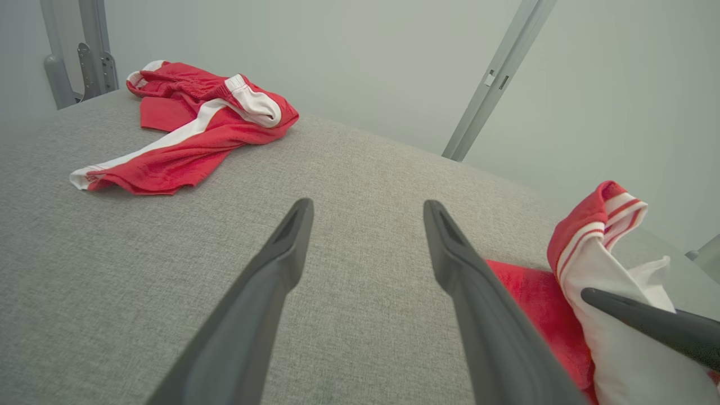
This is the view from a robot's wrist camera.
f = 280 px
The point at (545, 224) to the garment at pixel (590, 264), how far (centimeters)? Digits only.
20.8

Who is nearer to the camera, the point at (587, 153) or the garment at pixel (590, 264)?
garment at pixel (590, 264)

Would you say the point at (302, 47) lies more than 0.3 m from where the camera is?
yes

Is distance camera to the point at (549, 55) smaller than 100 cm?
yes

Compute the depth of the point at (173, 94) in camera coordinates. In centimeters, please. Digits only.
32.7

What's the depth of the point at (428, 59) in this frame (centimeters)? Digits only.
66.8

